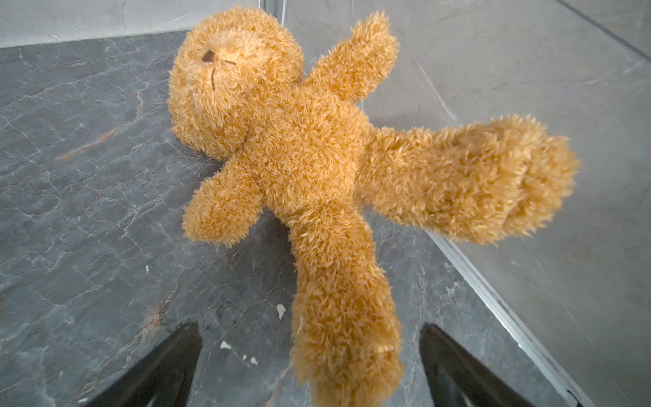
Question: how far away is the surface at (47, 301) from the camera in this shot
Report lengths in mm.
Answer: I'd say 162 mm.

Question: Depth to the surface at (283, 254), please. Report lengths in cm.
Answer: Estimated at 21.5 cm.

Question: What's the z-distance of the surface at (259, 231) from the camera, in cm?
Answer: Approximately 22.0 cm.

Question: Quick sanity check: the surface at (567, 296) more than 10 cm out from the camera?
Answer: Yes

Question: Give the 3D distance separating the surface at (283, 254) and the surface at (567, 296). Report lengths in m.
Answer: I'd say 0.284 m.

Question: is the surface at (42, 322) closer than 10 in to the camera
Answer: Yes

